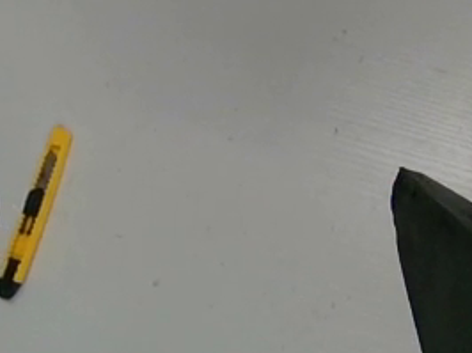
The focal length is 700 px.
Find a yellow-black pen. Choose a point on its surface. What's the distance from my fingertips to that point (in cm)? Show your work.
Where the fingertips would meet: at (191, 191), depth ≈ 14.9 cm
Yellow-black pen: at (41, 197), depth ≈ 40.6 cm
Forward = object depth - fingertip depth = 40.6 - 14.9 = 25.7 cm
Right of the fingertips ≈ -9.6 cm
Down from the fingertips ≈ 3.7 cm
Straight-line distance = √(forward² + right² + down²) = √(25.7² + (-9.6)² + 3.7²) = 27.7 cm
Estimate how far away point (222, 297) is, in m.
0.377
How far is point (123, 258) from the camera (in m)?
0.394
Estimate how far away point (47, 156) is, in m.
0.416
